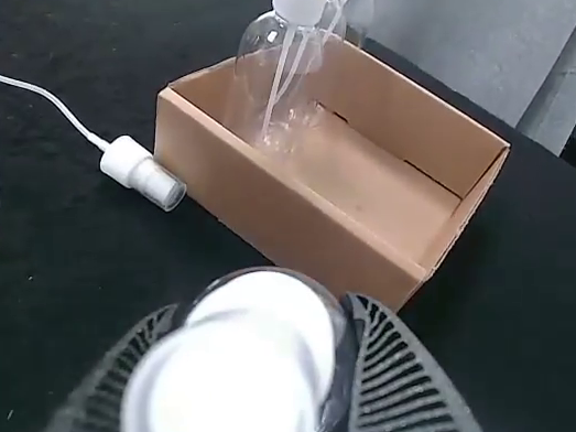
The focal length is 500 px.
Input: Tell me how far into the scene the box at column 348, row 189 sits, measured from the camera. Use inches.
Output: 12.1 in
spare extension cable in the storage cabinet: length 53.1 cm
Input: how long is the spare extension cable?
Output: 53.1 cm
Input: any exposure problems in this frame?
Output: Yes, the white top closest to the camera is blown out.
Input: Work out how far pixel column 540, row 69 is from the camera's viewpoint. Use inches.
Output: 21.9 in
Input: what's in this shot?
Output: A gripper holds a white-topped object in front of an open cardboard box with clear bottle-like items inside, and a white spray nozzle with a tube lies beside it on a black surface.
Input: What is the depth value of pixel column 443, row 158 in inches?
Output: 12.7 in
